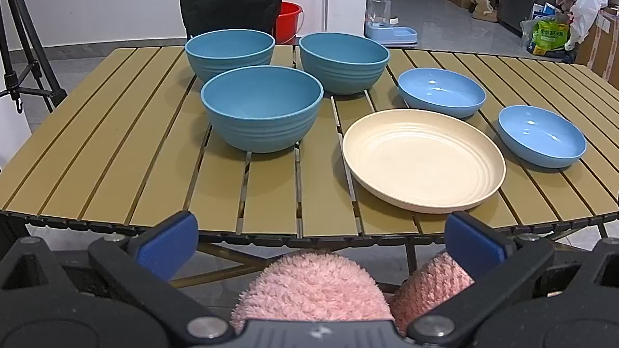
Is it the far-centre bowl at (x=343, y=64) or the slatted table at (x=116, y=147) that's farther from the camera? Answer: The far-centre bowl.
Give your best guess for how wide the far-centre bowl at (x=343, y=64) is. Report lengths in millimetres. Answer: Approximately 130 millimetres.
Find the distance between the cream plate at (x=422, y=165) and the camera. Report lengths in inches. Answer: Approximately 17.7 inches.
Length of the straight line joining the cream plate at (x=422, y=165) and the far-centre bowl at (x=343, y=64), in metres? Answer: Approximately 0.193 metres.
